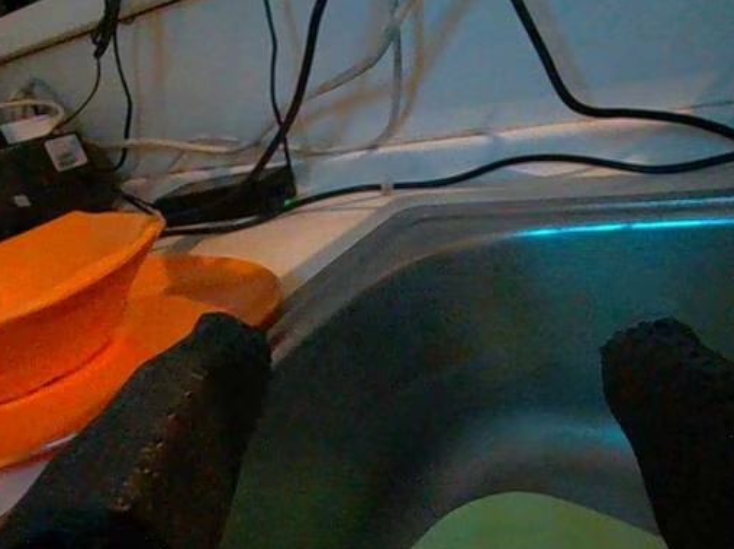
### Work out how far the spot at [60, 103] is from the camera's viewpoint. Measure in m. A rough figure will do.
roughly 0.71 metres

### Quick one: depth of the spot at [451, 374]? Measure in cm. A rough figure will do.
roughly 38 centimetres

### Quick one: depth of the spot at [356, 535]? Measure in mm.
roughly 331 millimetres

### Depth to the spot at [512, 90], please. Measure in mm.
roughly 433 millimetres

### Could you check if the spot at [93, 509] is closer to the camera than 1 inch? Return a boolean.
false

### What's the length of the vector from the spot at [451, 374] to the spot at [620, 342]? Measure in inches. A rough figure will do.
roughly 12 inches

